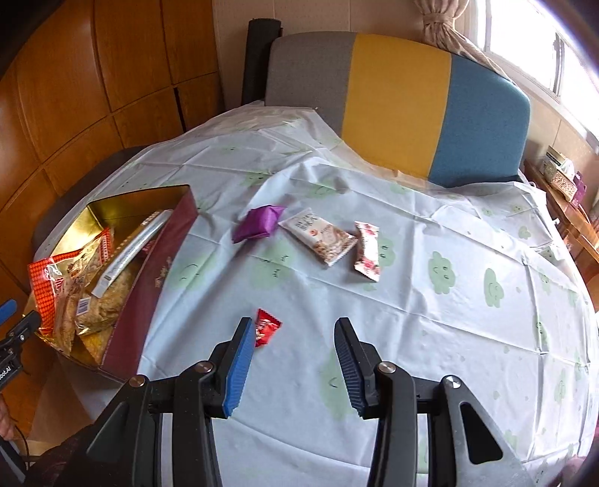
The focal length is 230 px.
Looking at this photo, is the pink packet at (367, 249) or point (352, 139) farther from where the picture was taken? Point (352, 139)
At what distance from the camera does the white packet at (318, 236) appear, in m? Approx. 0.277 m
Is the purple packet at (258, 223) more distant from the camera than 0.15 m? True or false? True
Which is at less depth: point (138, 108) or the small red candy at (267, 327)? The small red candy at (267, 327)
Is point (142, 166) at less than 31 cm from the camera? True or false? False
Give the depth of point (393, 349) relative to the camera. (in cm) Approx. 20.4 cm
